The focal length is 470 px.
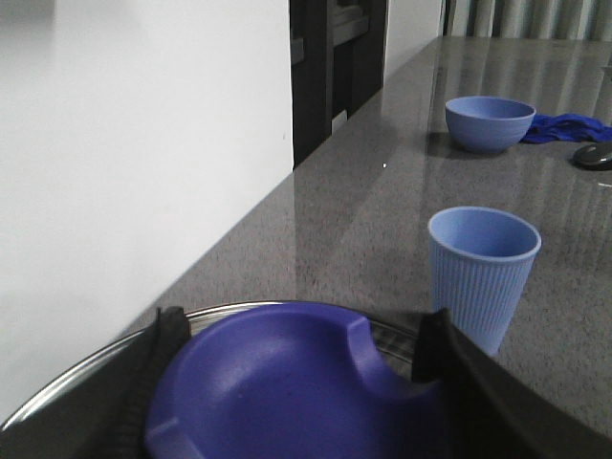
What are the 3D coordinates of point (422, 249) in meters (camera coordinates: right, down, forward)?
(0.133, 0.044, 0.545)

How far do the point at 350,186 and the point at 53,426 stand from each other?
64.1cm

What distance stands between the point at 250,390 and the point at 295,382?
0.39 inches

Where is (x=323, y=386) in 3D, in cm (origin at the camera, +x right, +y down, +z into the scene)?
(0.4, 3.9, 10.4)

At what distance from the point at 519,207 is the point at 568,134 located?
0.316 meters

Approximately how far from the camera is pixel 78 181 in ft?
1.132

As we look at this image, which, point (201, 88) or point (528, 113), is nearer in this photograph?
point (201, 88)

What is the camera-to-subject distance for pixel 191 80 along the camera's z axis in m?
0.454

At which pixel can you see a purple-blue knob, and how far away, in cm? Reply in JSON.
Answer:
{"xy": [288, 391], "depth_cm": 10.2}

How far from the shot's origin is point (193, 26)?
0.443 metres

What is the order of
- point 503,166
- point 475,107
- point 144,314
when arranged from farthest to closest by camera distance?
point 475,107 → point 503,166 → point 144,314

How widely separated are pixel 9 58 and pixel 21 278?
0.139 m

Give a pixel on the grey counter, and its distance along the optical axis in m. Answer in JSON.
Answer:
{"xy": [354, 210], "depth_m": 0.629}

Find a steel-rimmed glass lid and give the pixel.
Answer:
(79,372)

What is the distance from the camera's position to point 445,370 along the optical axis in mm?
94

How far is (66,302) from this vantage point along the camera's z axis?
0.354 metres

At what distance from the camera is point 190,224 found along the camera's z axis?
0.496 meters

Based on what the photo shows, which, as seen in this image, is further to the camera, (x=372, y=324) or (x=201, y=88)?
(x=201, y=88)

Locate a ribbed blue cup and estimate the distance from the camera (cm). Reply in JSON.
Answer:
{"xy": [481, 273], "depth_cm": 34.2}

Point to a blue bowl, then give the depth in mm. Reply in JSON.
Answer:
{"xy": [489, 123], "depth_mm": 745}

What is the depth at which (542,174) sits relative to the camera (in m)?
0.726

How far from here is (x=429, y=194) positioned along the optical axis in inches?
26.34
